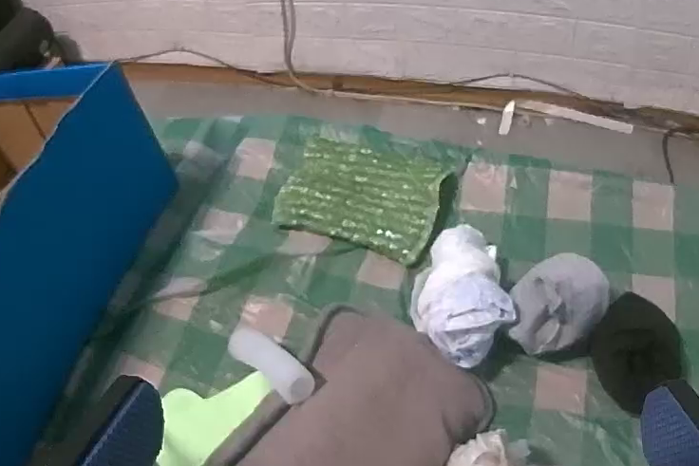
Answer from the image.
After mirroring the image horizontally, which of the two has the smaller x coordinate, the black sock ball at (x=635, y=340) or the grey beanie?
The black sock ball.
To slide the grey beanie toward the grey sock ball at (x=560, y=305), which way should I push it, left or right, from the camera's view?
Right.
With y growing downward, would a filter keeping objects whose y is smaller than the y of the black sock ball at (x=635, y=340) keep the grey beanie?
No.
